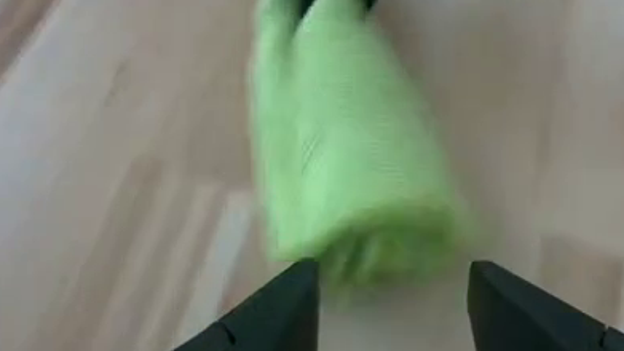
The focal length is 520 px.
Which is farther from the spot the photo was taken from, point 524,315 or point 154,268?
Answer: Point 154,268.
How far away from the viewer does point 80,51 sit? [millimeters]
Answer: 170 mm.
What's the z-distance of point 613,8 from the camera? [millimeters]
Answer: 205 mm.
